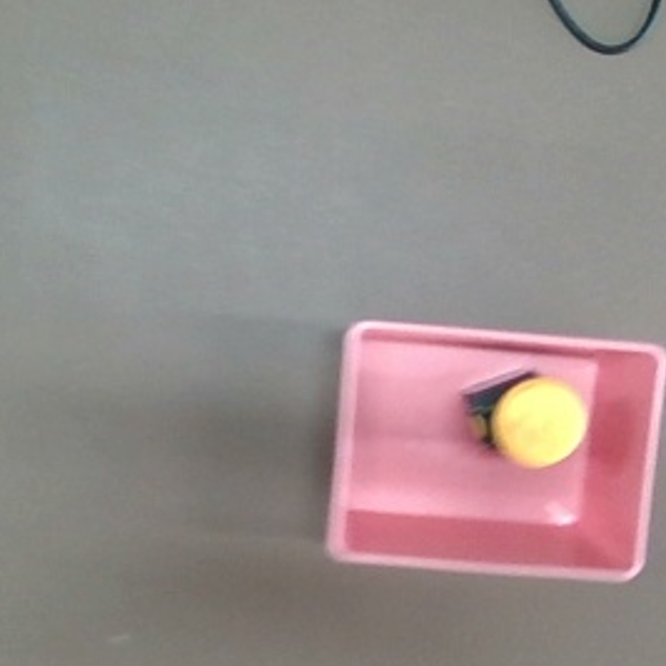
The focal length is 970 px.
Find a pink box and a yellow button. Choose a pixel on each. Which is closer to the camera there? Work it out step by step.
Pink box: pixel (420, 497), depth ~ 50.4 cm
Yellow button: pixel (537, 422), depth ~ 41.5 cm
Depths: 41.5 < 50.4
Closer: yellow button
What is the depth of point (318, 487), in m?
0.503
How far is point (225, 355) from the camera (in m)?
0.494
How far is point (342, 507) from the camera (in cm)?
45.7
